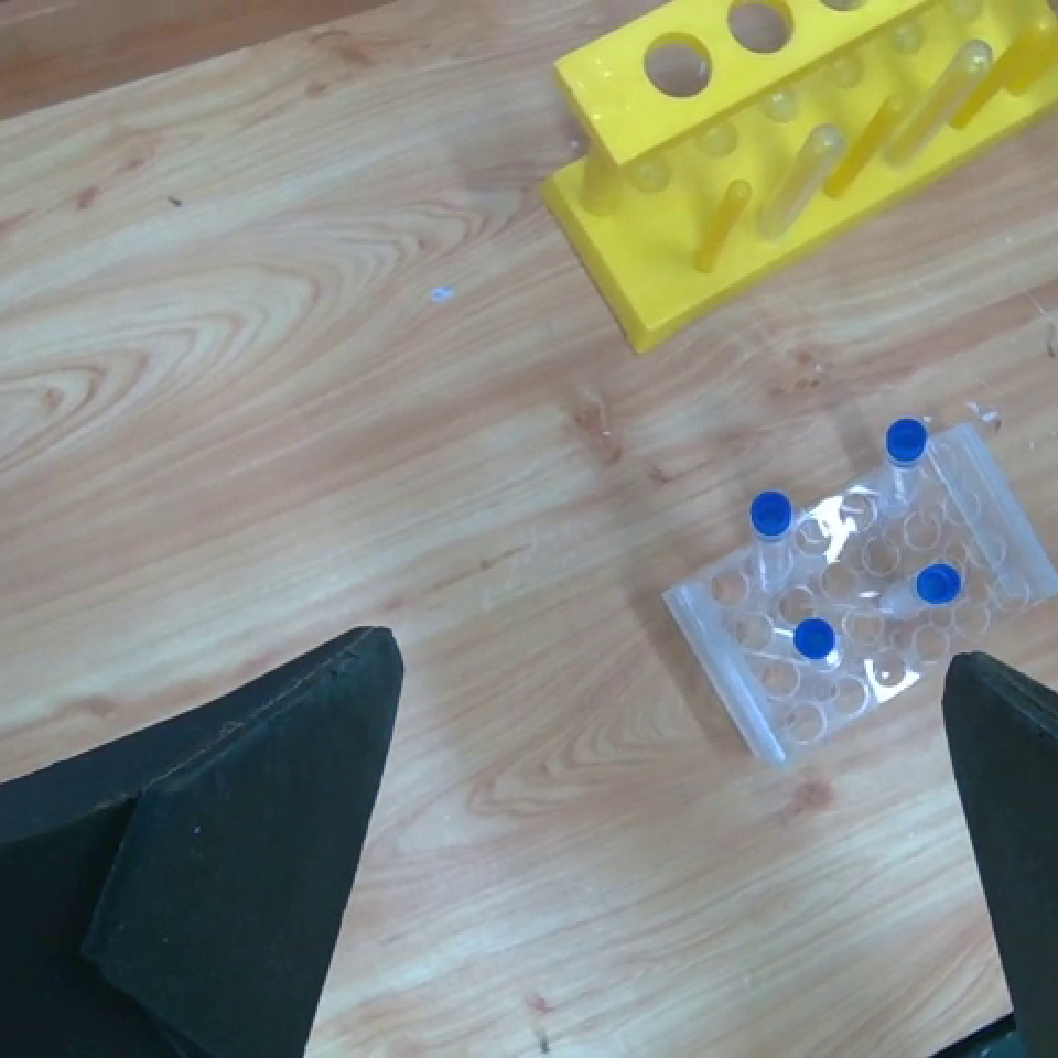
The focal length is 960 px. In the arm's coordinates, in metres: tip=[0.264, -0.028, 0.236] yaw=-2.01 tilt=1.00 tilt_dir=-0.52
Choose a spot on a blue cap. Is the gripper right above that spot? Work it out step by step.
Blue cap: pixel (937, 585)
Going straight down, the gripper lands at: (600, 653)
Gap right in the image: about 0.104 m
Gap up in the image: about 0.023 m
Image right, in the arm's axes = (cos(yaw), sin(yaw)) = (cos(-2.01), sin(-2.01)) = (-0.425, -0.905)
Image up, in the arm's axes = (-sin(yaw), cos(yaw)) = (0.905, -0.425)
Move = gap right * image right + gap up * image up = 0.104 * (-0.425, -0.905) + 0.023 * (0.905, -0.425) = (-0.023, -0.104) m
Target = tip + move = (0.264, -0.028) + (-0.023, -0.104) = (0.241, -0.132) m
Distance to move = sqrt((-0.023)^2 + (-0.104)^2) = 0.107 m
Lined up (within 0.02 m)? 0.107 >= 0.02, so no
